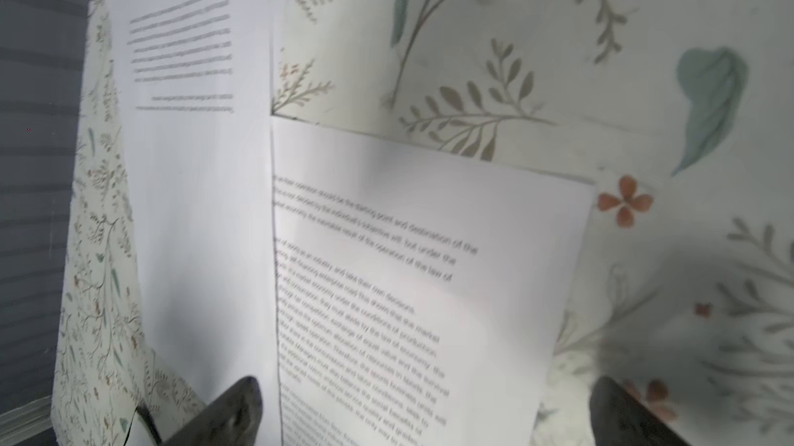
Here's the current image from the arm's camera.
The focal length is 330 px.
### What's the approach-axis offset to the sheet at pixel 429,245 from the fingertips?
4.7 centimeters

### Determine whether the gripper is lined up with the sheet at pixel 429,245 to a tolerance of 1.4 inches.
Yep

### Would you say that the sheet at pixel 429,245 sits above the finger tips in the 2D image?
Yep

